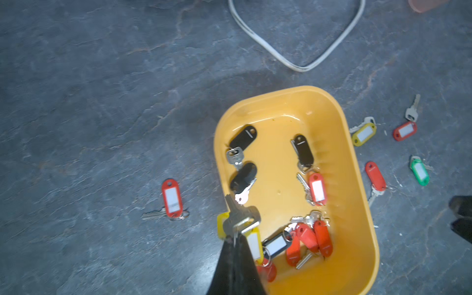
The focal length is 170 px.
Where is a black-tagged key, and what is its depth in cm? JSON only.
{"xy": [246, 135], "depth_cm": 24.3}
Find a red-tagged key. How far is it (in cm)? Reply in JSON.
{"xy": [171, 192], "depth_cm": 22.6}
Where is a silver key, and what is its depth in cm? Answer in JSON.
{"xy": [412, 111], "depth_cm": 29.8}
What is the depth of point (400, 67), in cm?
30.0
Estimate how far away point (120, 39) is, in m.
0.23
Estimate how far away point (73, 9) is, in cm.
22.0
